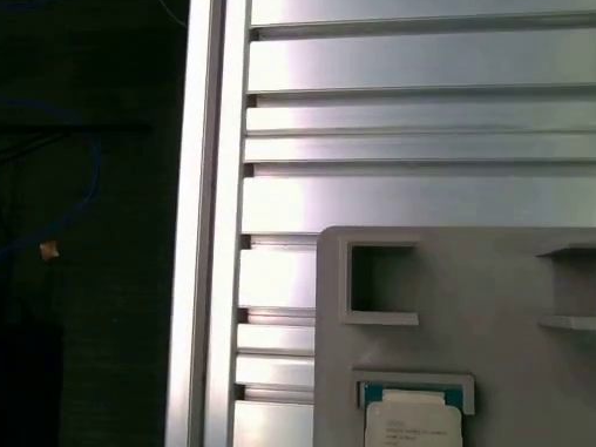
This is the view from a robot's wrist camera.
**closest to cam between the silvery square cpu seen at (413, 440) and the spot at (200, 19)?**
The silvery square cpu seen at (413, 440) sits closer.

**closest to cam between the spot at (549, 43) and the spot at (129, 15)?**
The spot at (549, 43) sits closer.

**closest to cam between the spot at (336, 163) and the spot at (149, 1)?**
The spot at (336, 163) sits closer.

